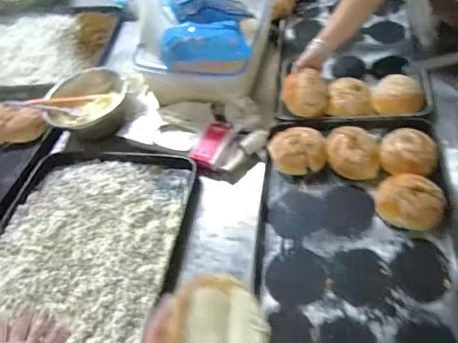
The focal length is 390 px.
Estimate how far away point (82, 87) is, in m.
0.973
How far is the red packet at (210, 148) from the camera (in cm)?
92.7
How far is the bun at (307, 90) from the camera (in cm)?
94.7
